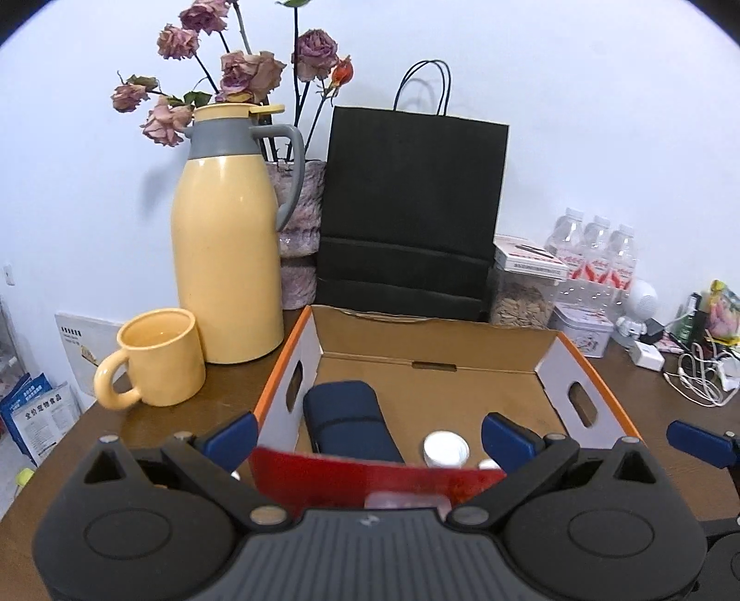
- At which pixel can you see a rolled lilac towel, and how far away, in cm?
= no rolled lilac towel in view
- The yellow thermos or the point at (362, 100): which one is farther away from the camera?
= point at (362, 100)
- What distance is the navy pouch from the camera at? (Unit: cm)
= 29.0
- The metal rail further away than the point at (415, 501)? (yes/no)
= not in the image
